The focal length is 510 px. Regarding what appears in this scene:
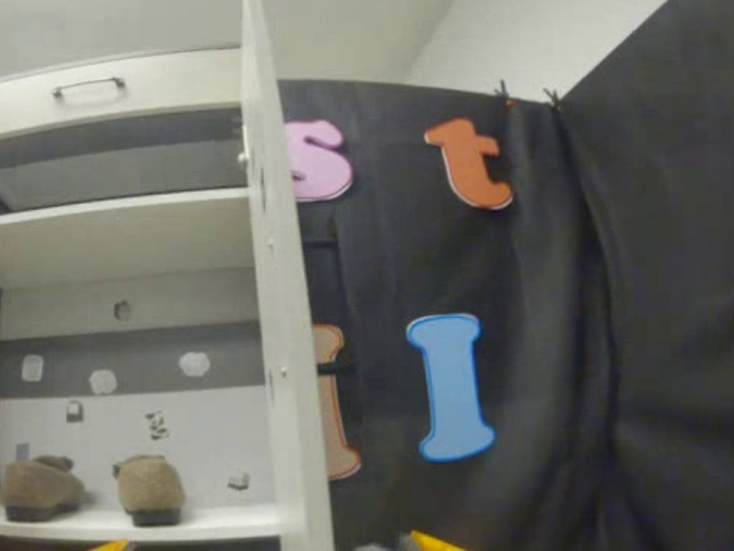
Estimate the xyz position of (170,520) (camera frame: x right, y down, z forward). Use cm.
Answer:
(-20.2, 29.7, 43.6)

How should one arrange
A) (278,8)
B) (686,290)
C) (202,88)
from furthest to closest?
(278,8), (686,290), (202,88)

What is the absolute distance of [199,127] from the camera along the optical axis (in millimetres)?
705

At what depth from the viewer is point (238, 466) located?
0.71 metres

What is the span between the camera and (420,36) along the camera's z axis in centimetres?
214.7

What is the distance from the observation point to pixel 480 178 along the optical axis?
3.650 ft

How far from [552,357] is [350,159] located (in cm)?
63.6

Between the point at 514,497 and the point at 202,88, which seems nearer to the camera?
the point at 202,88

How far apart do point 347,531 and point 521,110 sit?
47.82 inches

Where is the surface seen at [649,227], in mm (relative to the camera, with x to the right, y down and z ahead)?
(628, -139, 958)

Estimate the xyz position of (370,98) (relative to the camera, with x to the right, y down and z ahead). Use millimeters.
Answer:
(28, -497, 1154)

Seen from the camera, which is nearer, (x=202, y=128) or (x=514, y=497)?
(x=202, y=128)

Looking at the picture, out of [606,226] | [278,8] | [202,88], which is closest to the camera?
[202,88]

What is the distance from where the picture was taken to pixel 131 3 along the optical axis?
156.7 centimetres

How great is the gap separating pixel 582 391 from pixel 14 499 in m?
1.05

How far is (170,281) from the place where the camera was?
2.663 feet

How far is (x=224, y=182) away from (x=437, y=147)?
513 millimetres

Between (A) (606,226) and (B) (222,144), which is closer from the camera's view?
(B) (222,144)

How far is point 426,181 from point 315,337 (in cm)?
46.9

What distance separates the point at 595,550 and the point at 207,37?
96.50 inches

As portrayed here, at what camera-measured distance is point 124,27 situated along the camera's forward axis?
1.67 meters

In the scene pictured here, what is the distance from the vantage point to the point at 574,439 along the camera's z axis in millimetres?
945

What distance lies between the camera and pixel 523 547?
84.9 cm
